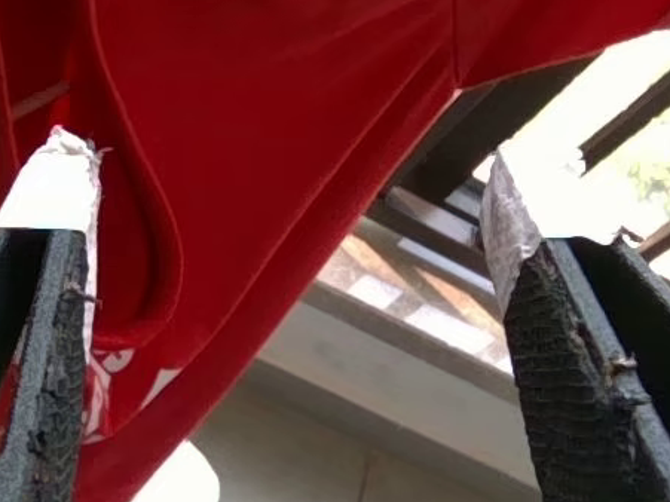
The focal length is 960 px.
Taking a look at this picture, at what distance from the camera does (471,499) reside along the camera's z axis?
121.1 cm

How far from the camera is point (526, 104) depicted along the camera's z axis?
931mm

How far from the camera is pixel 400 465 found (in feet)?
3.93

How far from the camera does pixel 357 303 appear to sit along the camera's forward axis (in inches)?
42.37

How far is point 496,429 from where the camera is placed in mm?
1212
